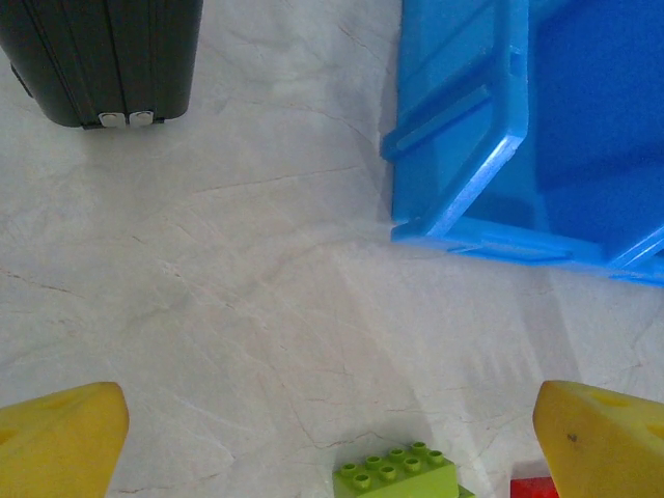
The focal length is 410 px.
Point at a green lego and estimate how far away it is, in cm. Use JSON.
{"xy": [418, 472], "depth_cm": 22.4}
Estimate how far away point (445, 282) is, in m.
0.280
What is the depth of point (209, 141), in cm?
22.9
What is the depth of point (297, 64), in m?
0.256
